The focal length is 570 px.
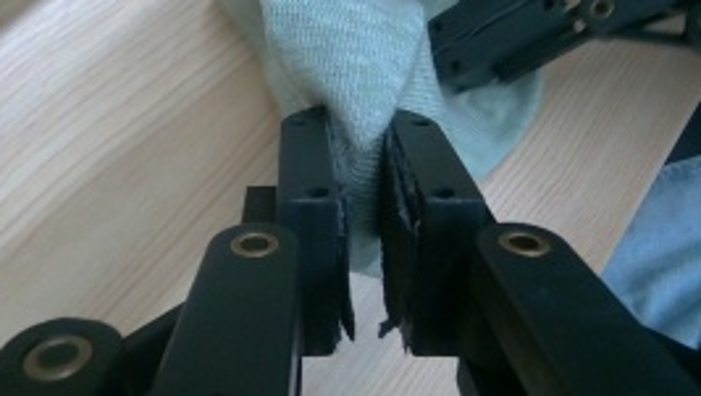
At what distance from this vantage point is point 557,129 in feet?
0.635

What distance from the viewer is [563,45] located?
0.143 metres

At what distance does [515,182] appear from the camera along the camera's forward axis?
0.606ft

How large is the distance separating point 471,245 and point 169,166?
0.088 meters

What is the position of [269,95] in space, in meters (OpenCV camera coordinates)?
(-0.022, -0.028, 0.153)

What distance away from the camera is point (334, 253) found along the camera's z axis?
0.083 m

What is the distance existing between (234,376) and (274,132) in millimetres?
104

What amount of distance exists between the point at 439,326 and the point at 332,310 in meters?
0.016

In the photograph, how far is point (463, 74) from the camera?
14.9 centimetres

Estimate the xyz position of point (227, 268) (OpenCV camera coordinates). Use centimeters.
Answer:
(-1.5, 0.9, 7.1)

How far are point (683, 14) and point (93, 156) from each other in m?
0.142

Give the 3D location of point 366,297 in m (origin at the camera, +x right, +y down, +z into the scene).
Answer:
(0.004, 0.027, 0.160)

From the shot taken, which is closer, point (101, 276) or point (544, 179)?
point (101, 276)

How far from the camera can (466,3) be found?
0.146 meters

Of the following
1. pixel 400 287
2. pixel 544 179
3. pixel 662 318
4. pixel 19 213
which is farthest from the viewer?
pixel 662 318

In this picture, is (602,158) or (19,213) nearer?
(19,213)

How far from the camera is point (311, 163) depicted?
9.1cm

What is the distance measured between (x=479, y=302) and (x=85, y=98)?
4.23 inches

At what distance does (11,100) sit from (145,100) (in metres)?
0.030

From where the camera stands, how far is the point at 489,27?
0.474 ft

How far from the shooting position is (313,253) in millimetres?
83

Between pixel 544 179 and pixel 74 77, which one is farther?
pixel 544 179

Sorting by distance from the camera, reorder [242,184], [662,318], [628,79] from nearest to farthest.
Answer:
1. [242,184]
2. [628,79]
3. [662,318]
